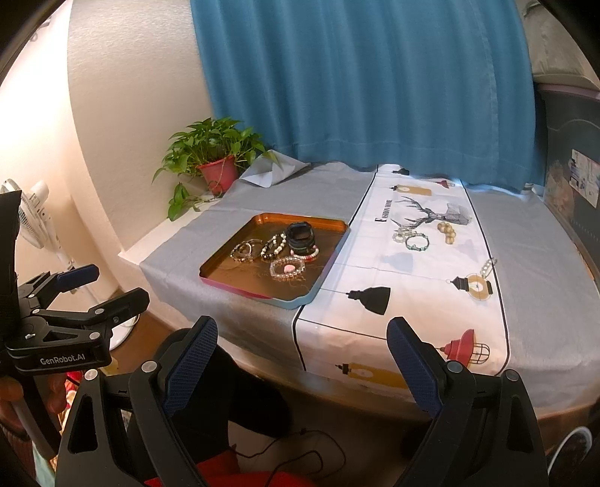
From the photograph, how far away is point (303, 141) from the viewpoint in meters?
0.80

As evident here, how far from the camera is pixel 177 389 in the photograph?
0.06 meters

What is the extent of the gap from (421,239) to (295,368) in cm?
36.4

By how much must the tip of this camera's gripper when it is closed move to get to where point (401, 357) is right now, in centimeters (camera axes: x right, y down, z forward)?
(4.4, 1.0, -3.8)

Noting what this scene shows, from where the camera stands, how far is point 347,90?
0.62 metres

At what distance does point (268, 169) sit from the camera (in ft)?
2.64

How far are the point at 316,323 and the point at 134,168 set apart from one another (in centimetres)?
77.9

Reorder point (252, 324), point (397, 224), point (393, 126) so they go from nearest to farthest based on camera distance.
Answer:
point (252, 324) → point (397, 224) → point (393, 126)

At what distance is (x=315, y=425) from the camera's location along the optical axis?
0.58 m

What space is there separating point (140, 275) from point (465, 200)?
3.335 ft

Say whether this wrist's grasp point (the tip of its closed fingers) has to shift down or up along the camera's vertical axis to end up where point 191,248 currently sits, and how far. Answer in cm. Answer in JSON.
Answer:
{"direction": "up", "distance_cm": 4.9}

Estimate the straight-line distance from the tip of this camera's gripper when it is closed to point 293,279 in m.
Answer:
0.27

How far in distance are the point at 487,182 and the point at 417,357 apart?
31.08 inches

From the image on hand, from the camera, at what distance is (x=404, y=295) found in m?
0.33

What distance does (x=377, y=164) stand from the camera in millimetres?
770

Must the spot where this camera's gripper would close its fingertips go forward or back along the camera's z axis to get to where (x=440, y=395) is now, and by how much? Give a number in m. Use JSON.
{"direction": "back", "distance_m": 0.074}

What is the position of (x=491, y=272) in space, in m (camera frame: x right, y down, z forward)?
(0.348, 0.035, 0.315)

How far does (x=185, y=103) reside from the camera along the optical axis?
0.72 meters

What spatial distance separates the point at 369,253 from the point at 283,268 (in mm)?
163

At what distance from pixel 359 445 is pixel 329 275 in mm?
564

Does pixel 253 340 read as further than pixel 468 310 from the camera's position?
Yes

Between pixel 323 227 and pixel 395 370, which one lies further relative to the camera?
pixel 323 227

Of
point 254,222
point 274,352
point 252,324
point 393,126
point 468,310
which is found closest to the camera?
point 468,310

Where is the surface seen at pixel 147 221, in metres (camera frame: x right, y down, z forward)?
(-0.563, -0.117, 0.708)

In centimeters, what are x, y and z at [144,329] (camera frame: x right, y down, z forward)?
(-86.0, 41.3, 100.9)

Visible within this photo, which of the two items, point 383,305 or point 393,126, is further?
point 393,126

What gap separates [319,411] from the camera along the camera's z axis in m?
0.62
